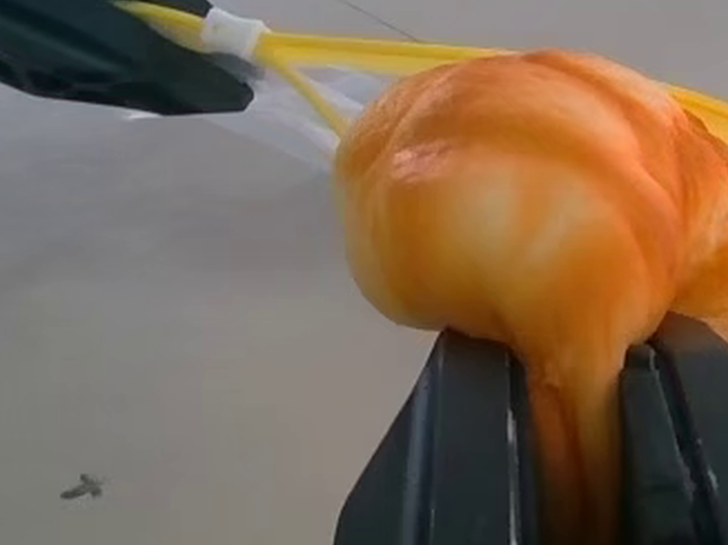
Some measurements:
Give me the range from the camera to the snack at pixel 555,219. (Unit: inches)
The snack at pixel 555,219 sits about 2.8in away.
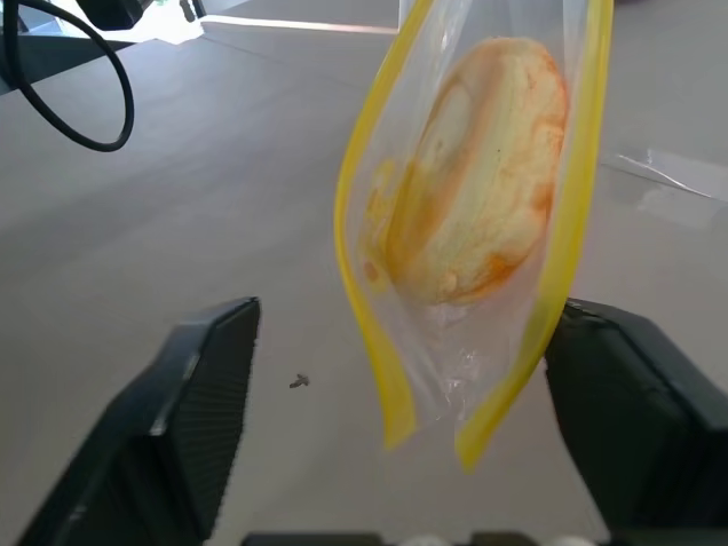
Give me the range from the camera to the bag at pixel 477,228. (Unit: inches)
The bag at pixel 477,228 sits about 4.6in away.
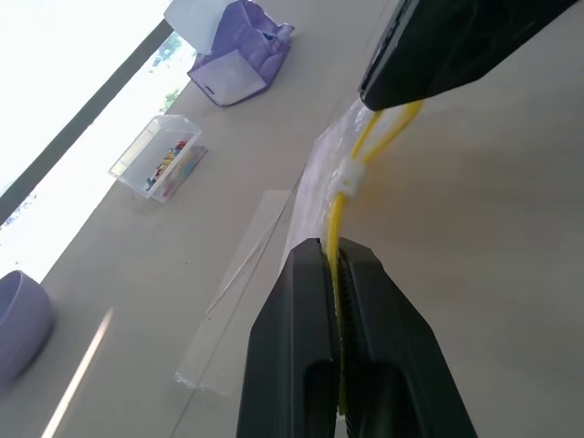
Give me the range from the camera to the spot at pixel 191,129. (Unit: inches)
The spot at pixel 191,129 sits about 17.1in away.
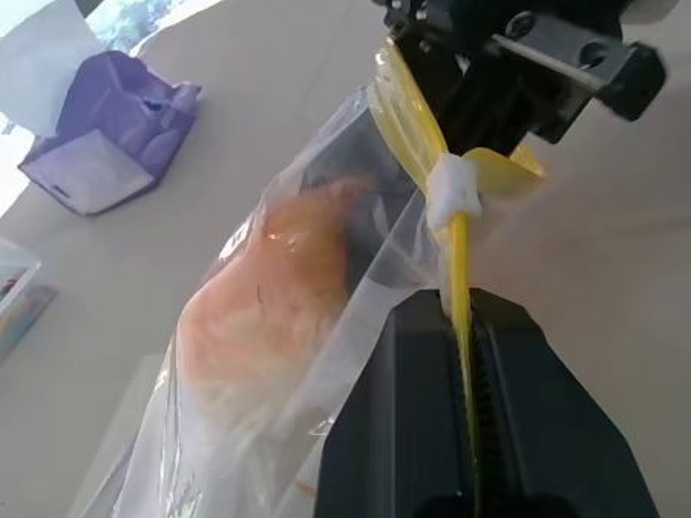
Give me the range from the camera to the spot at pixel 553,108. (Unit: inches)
The spot at pixel 553,108 sits about 6.1in away.
